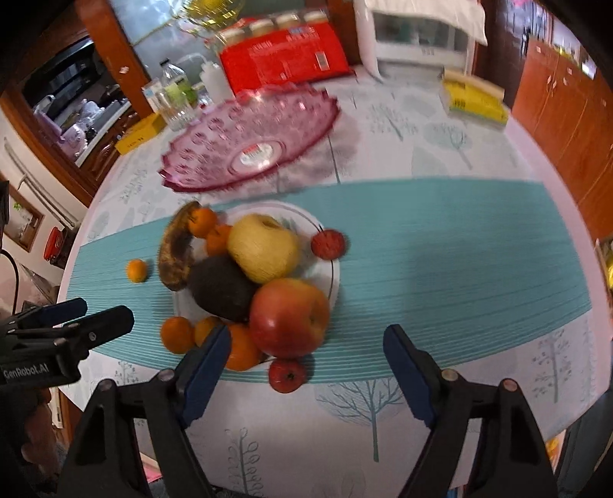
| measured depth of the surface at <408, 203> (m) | 0.257 |
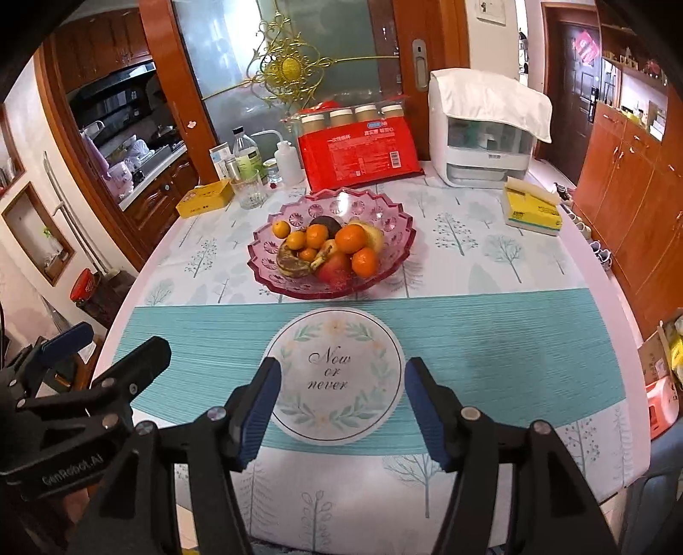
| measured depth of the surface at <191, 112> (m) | 0.576 |
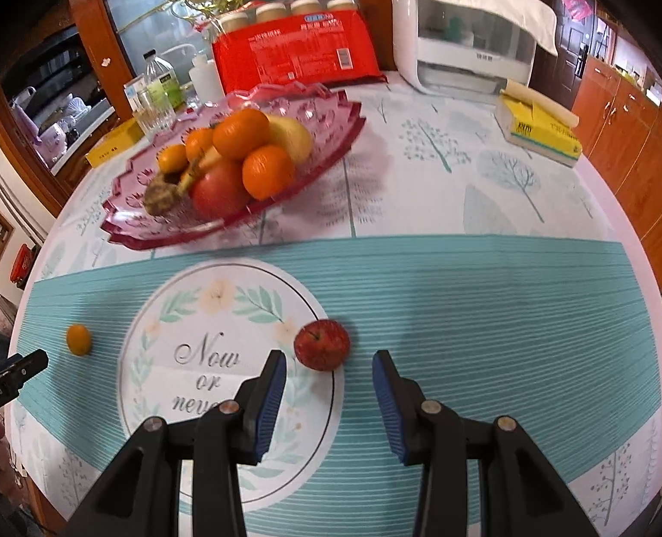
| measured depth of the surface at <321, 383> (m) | 0.157 |
